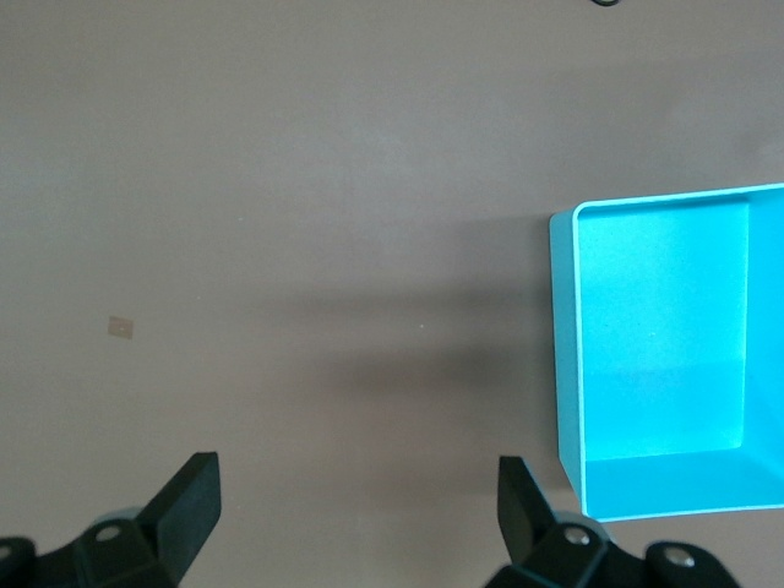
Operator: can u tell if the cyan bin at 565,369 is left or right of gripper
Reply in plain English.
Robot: The side of the gripper that the cyan bin at 565,369 is on is the right.
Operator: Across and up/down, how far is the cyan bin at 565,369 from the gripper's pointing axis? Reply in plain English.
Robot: In the end effector's frame, pointing the fingers straight at the cyan bin at 565,369 calls for a shift of 19.8cm right and 6.0cm down.
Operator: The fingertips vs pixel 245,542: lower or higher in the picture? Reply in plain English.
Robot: In the picture, the fingertips appear higher than pixel 245,542.
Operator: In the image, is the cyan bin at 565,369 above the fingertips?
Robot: Yes.
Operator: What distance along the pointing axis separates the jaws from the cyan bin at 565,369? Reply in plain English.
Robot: Depth-wise, along the approach, the cyan bin at 565,369 lies in front of the fingers by 34.2cm.
